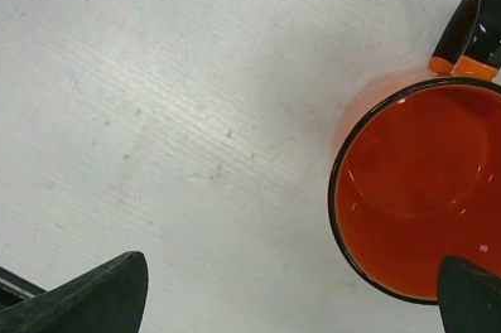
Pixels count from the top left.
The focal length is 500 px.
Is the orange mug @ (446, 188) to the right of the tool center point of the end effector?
Yes
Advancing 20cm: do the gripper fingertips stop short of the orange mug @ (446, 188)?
No
